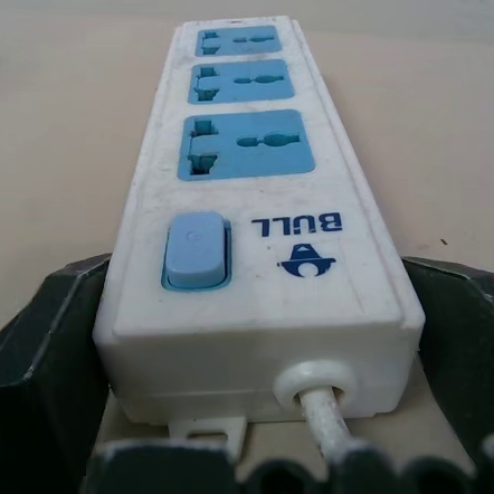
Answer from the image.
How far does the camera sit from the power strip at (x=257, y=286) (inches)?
3 inches
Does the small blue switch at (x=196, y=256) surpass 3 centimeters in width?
No
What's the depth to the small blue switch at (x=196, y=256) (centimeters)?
8 centimeters
